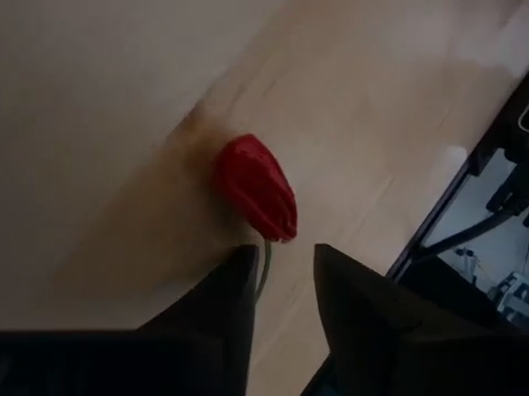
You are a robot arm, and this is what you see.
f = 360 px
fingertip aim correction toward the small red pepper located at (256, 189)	left by 0.9cm; up by 3.0cm
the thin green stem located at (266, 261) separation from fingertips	0.7cm
